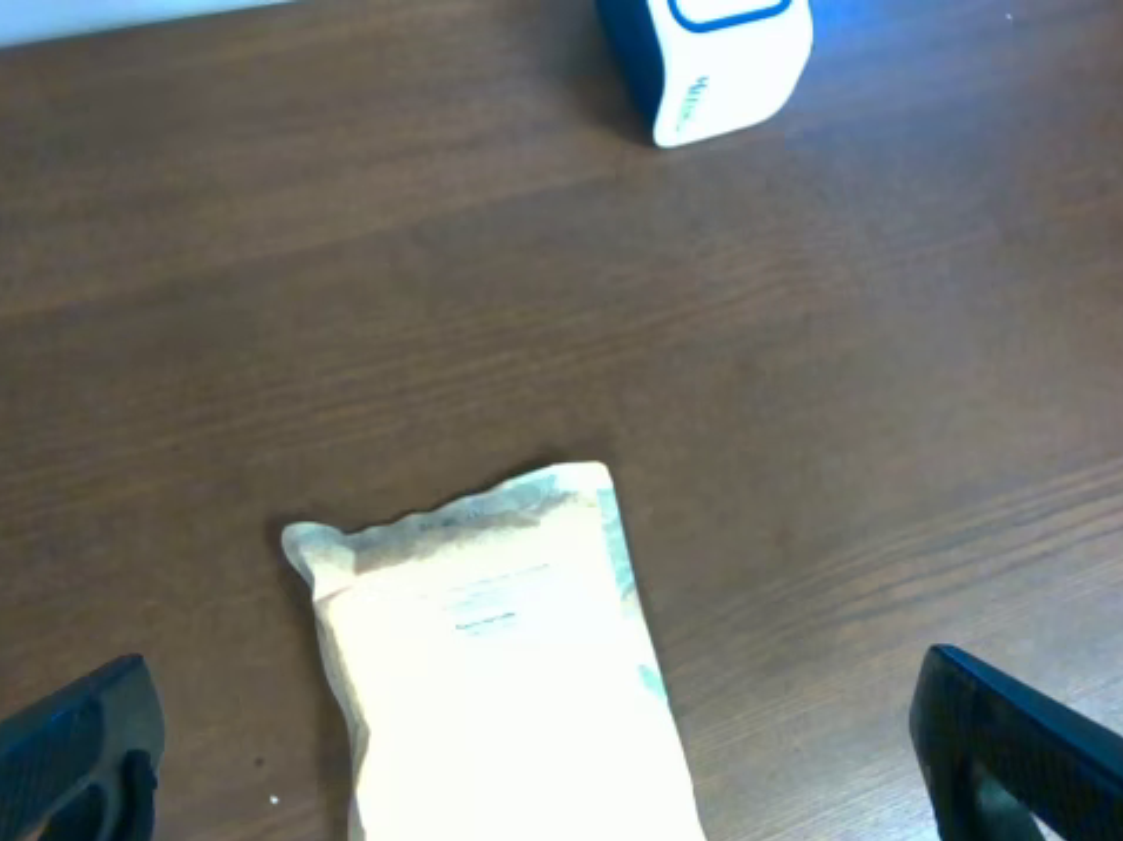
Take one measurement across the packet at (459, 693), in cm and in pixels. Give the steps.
Physical size ≈ 13.6 cm
Opposite edges: (347, 719), (651, 649)
Apparent size = √((651 - 347)² + (719 - 649)²) = 312 px
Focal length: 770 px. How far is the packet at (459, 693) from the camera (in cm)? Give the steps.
Depth = focal length · physical size / apparent size = 770 · 13.6 / 312 = 33.6 cm
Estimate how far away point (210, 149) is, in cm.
39.0
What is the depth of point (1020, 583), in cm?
39.5
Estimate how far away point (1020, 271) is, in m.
0.449
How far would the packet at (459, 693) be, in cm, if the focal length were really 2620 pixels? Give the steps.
Depth = focal length · physical size / apparent size = 2620 · 13.6 / 312 = 114.2 cm
